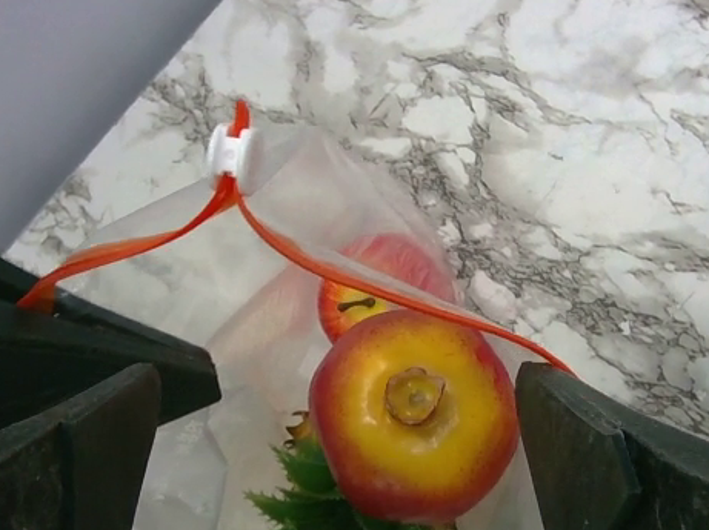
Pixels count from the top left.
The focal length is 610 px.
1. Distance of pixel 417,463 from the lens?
I'd estimate 0.176 m.
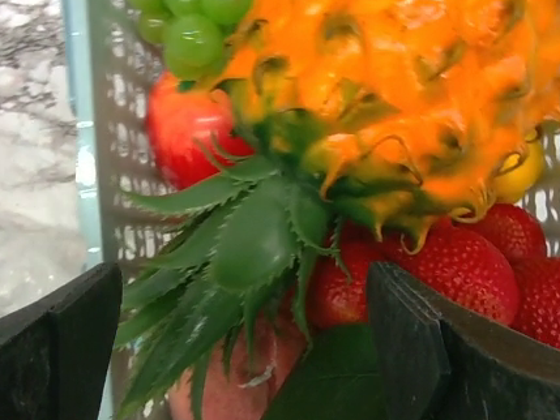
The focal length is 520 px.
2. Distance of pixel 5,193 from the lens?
I'd estimate 0.371 m.
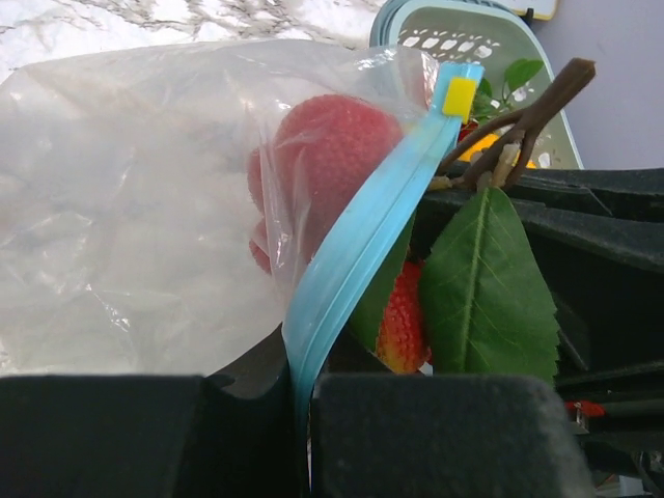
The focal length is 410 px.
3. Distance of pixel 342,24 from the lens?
I'd estimate 0.474 m.
